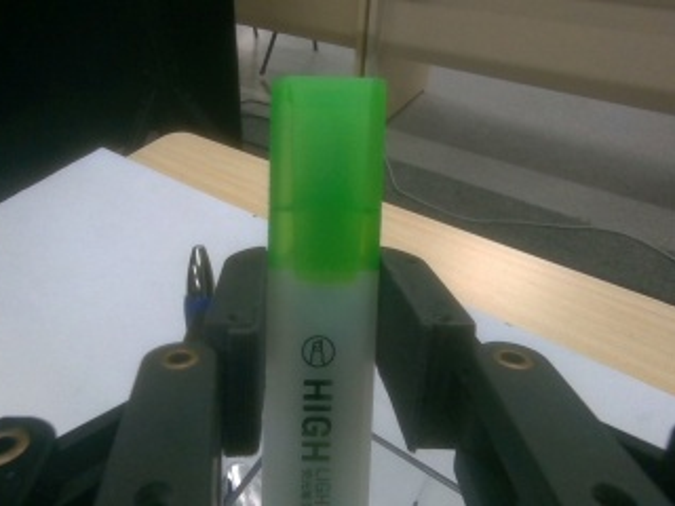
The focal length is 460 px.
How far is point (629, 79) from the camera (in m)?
1.176
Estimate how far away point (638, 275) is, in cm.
123.4
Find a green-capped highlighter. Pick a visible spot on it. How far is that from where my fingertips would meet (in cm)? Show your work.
Where the fingertips would meet: at (315, 288), depth ≈ 11.2 cm
Green-capped highlighter: at (328, 110), depth ≈ 7.7 cm
Forward = object depth - fingertip depth = 7.7 - 11.2 = -3.5 cm
Right of the fingertips ≈ -0.1 cm
Down from the fingertips ≈ -3.3 cm
Distance = √(forward² + right² + down²) = √((-3.5)² + (-0.1)² + (-3.3)²) = 4.8 cm
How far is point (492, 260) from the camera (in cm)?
35.4
